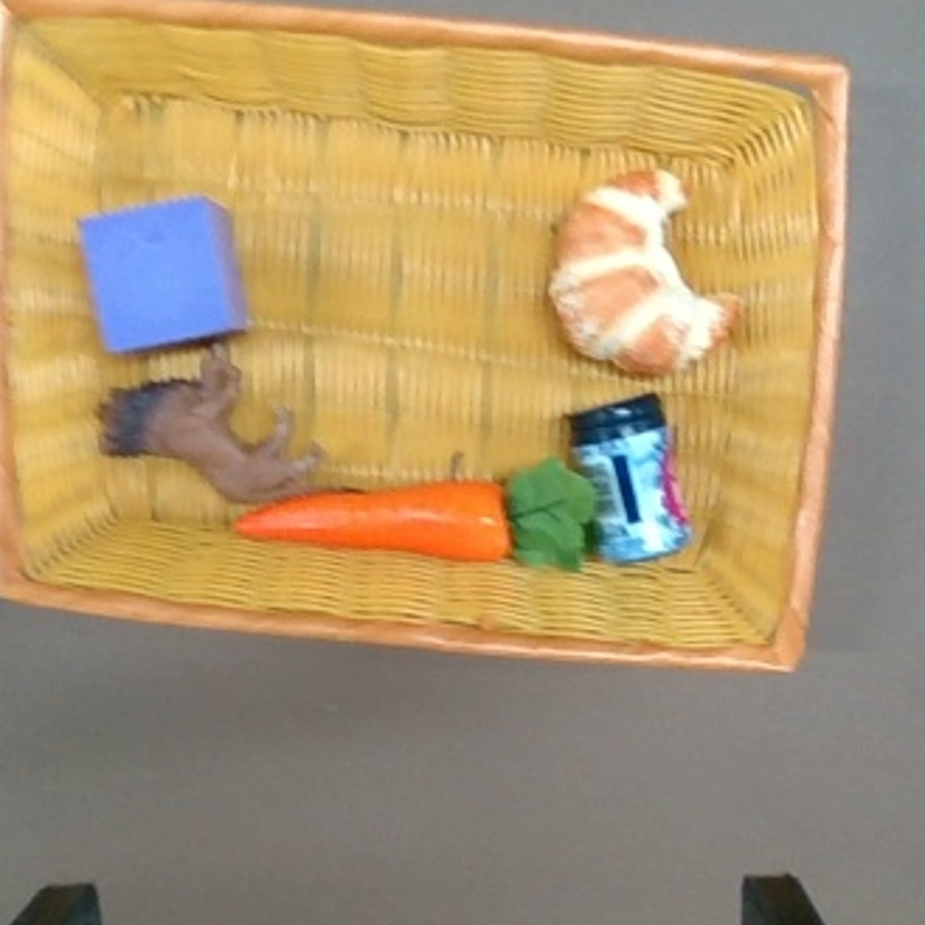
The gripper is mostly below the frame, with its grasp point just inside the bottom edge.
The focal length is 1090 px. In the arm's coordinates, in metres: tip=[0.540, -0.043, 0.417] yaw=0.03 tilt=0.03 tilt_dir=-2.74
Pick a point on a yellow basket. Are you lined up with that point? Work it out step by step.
Yellow basket: at (409, 23)
Spot straight below the gripper: (493, 521)
Gap right in the image ≈ -0.032 m
Gap up in the image ≈ 0.226 m
Image right, in the arm's axes = (cos(yaw), sin(yaw)) = (cos(0.03), sin(0.03)) = (1.000, 0.030)
Image up, in the arm's axes = (-sin(yaw), cos(yaw)) = (-0.030, 1.000)
Move = gap right * image right + gap up * image up = -0.032 * (1.000, 0.030) + 0.226 * (-0.030, 1.000) = (-0.039, 0.225) m
New position = tip + move = (0.540, -0.043) + (-0.039, 0.225) = (0.501, 0.182) m
Length of the move = sqrt((-0.039)^2 + 0.225^2) = 0.228 m
Lined up (within 0.02 m)? 0.228 >= 0.02, so no
